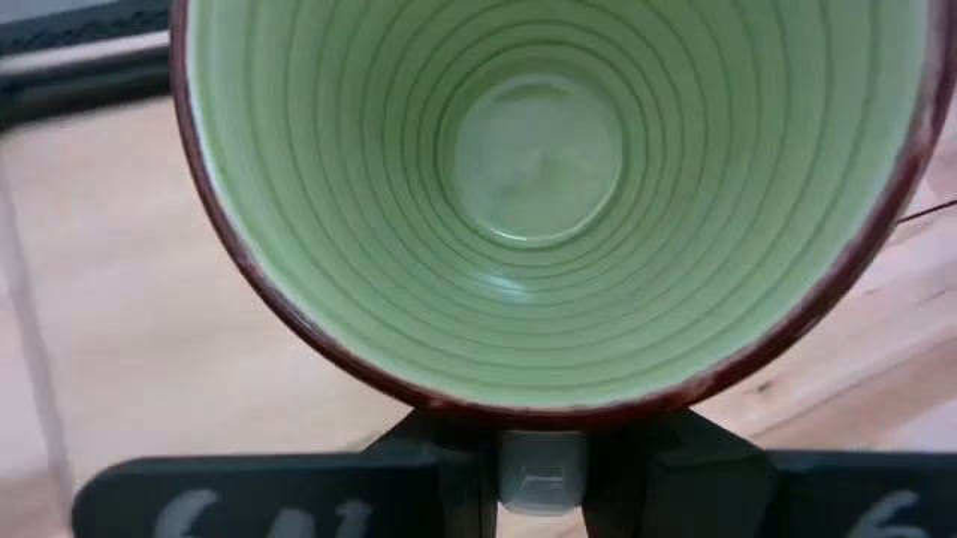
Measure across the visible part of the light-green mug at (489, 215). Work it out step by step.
Real size ≈ 9.3 cm
Edge pixels: (210, 215), (896, 215)
Apparent size = 896 − 210 = 686 px
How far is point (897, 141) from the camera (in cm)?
6.1
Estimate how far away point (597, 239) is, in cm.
10.8
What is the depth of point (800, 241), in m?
0.069
